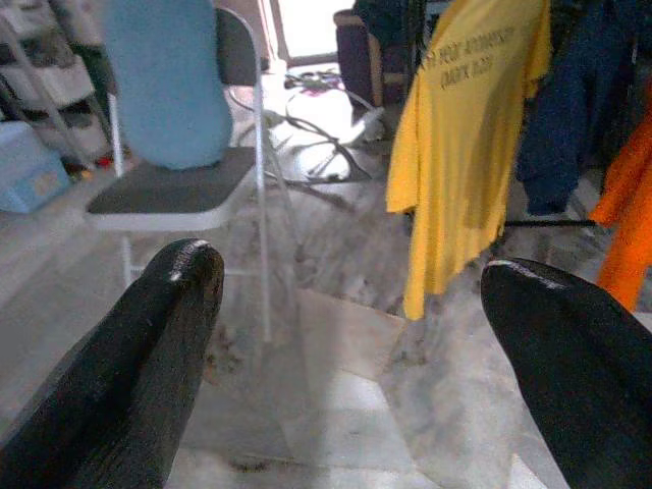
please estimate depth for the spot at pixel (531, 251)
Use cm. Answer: ~121.0 cm
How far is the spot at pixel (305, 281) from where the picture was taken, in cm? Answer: ~121.4 cm
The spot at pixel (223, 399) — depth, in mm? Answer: ~949 mm
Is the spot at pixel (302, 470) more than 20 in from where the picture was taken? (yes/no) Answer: yes
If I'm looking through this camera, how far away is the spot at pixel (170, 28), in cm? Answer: ~92.1 cm
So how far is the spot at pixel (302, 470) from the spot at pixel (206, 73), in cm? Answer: ~88.9 cm
